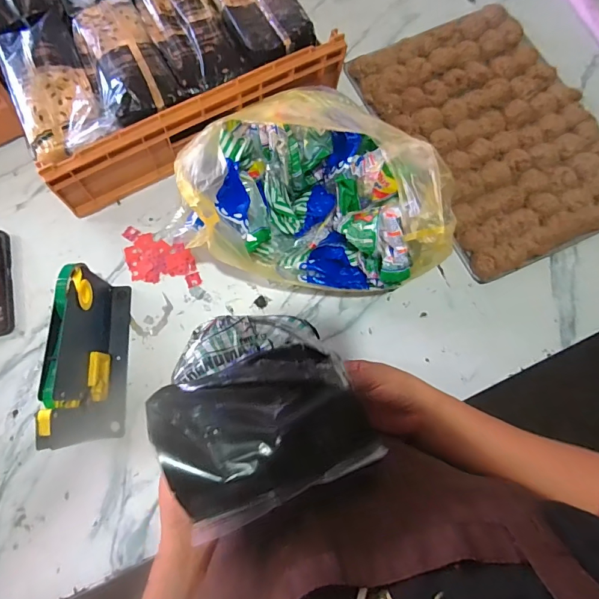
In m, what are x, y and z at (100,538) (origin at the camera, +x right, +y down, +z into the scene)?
(-0.262, 0.310, 0.516)

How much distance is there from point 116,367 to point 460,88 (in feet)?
2.346

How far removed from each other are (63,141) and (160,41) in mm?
218

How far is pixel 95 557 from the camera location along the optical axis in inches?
20.09

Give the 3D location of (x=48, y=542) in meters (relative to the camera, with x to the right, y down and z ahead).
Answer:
(-0.333, 0.317, 0.513)

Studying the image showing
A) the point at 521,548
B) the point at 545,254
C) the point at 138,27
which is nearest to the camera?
the point at 521,548

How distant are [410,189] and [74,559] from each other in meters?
0.613

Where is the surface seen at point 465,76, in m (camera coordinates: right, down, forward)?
(0.274, -0.381, 0.709)

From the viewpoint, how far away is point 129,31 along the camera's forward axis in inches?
22.20

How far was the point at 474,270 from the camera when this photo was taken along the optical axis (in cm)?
66.1

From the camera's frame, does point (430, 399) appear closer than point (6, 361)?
Yes

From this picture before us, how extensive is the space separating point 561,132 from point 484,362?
408mm

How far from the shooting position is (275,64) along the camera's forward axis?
583 mm

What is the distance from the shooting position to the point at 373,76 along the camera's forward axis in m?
0.729

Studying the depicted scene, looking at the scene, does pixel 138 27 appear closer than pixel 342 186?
No

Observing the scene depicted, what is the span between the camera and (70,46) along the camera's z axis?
22.62 inches

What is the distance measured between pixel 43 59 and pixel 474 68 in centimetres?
69.0

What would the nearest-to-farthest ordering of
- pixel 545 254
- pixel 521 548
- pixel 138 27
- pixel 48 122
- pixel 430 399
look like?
pixel 521 548
pixel 430 399
pixel 48 122
pixel 138 27
pixel 545 254

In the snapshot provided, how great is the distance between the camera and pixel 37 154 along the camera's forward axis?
0.521 m

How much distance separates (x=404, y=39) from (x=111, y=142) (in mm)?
544

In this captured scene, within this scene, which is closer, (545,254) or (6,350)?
(6,350)

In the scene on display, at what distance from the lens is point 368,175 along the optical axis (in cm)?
50.1

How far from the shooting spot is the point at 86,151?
1.695 feet
